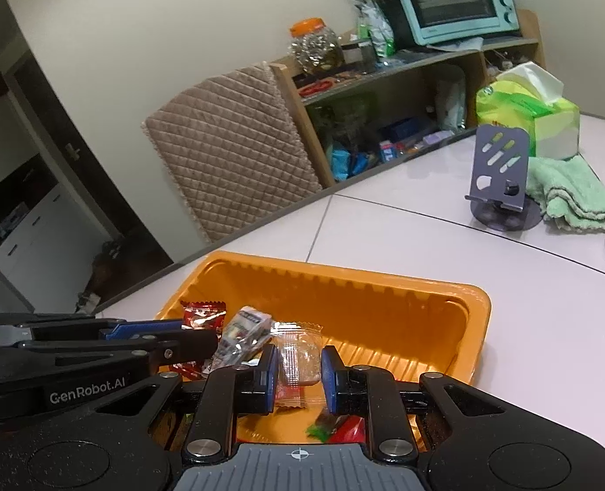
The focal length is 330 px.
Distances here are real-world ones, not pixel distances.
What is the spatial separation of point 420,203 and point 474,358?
0.848ft

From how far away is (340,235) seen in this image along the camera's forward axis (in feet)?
1.278

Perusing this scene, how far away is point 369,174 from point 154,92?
3.116 feet

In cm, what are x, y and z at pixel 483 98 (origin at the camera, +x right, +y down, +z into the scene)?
(25.9, -21.9, 38.6)

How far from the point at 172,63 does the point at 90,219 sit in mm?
2290

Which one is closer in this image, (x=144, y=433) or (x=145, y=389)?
(x=144, y=433)

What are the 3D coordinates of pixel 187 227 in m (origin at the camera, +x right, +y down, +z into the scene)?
(-0.496, -0.082, 1.354)

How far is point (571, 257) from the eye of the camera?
0.754ft

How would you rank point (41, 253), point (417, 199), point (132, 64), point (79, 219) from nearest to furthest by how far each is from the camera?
point (417, 199), point (132, 64), point (41, 253), point (79, 219)

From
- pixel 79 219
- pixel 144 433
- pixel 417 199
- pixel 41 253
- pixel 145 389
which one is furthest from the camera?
pixel 79 219

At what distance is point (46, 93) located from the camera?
78.43 inches

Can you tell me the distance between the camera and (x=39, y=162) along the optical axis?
84.60 inches

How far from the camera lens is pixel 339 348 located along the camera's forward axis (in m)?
0.265

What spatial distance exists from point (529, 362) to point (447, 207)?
21.0 cm

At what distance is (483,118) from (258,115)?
686 mm

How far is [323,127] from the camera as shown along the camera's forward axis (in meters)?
1.109

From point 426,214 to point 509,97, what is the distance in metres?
0.211

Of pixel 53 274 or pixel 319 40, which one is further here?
pixel 53 274

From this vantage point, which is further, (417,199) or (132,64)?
(132,64)

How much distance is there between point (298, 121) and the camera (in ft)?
2.881

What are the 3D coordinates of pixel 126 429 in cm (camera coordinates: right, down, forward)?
(-3.8, 3.8, 5.4)

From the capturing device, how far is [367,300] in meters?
0.229

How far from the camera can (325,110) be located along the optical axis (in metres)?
1.134
